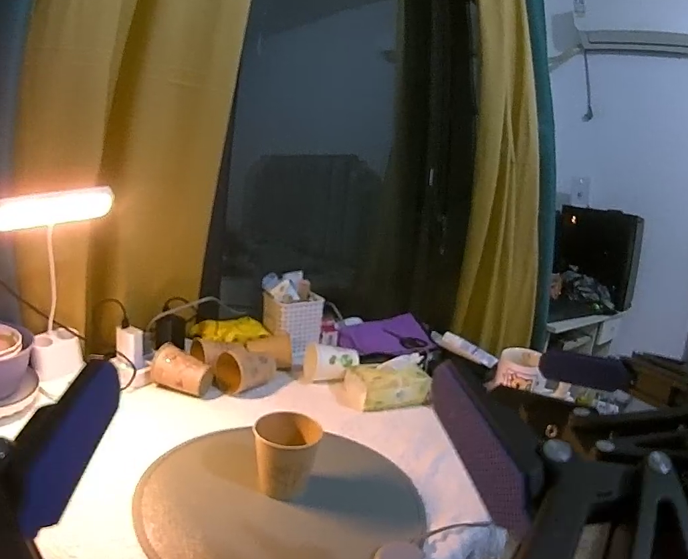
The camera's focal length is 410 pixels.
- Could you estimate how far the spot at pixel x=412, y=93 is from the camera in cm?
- 132.7 cm
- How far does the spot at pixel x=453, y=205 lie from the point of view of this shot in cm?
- 134.6 cm
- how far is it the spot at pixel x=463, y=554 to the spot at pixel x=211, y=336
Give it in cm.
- 56.2 cm
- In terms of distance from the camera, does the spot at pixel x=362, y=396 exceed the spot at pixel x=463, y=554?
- Yes
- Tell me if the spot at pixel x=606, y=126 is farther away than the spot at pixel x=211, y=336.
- Yes
